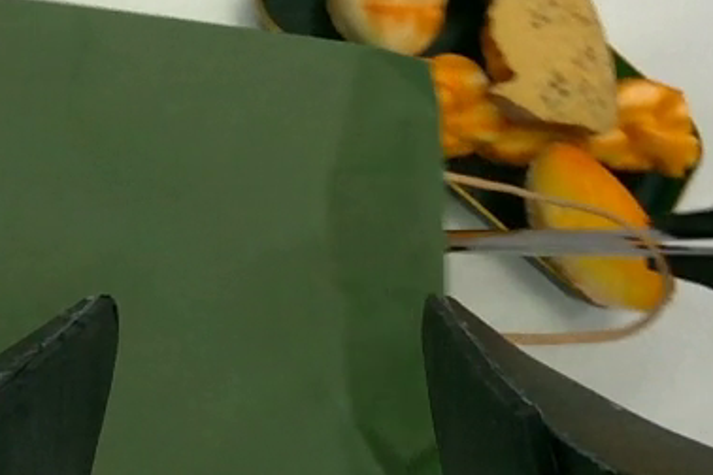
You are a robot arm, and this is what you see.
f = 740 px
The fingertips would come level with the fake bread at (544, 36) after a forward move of 30 cm.
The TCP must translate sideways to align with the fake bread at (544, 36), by 15 cm right.
